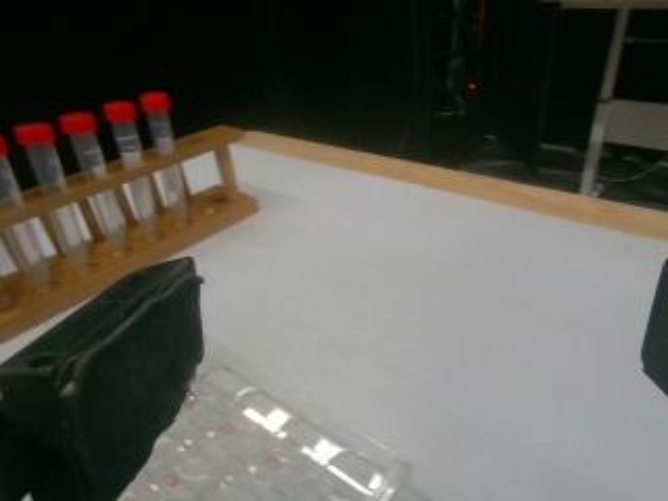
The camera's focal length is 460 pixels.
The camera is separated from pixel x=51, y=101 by 109 cm.
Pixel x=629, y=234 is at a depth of 37 cm.
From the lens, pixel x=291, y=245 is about 42 cm away.
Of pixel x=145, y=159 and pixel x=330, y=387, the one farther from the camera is pixel x=145, y=159.
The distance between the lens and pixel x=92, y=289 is 38 cm.
